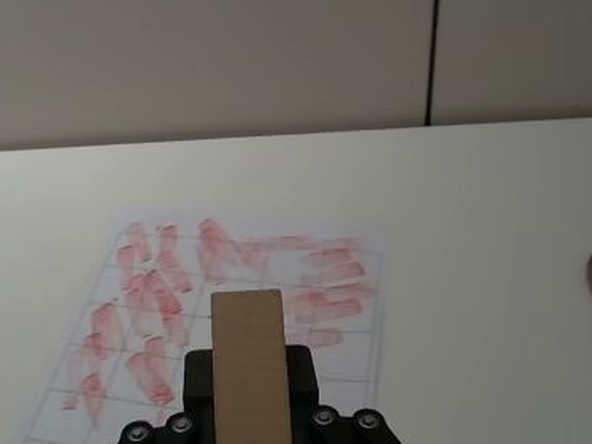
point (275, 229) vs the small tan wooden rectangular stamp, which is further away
point (275, 229)
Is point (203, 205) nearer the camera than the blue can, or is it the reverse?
I can't find the blue can in this picture.
